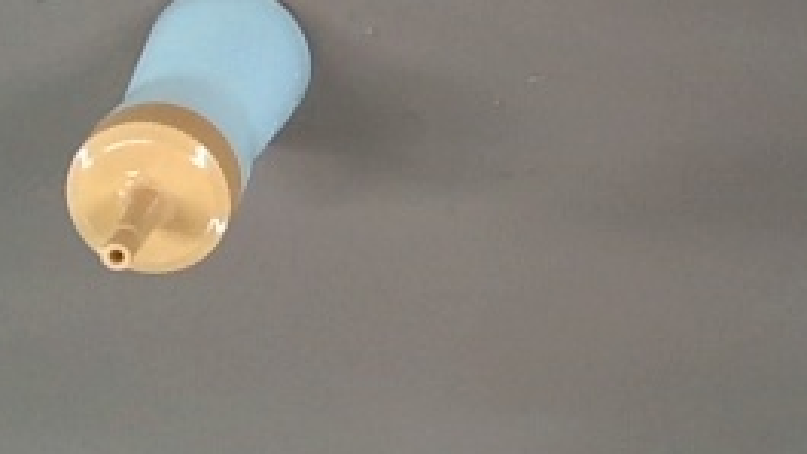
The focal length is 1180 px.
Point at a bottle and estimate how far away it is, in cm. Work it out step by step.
Position in the image: (156, 181)
Edges: (127, 94), (251, 170)
Apparent span = sqrt((251 - 127)^2 + (170 - 94)^2) = 145 px
Actual span: about 4.9 cm
Depth = focal length * actual span / apparent span = 1180 * 4.9 / 145 = 39.9 cm
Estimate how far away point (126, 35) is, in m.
0.517
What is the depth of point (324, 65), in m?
0.523
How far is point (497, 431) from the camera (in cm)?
59.2
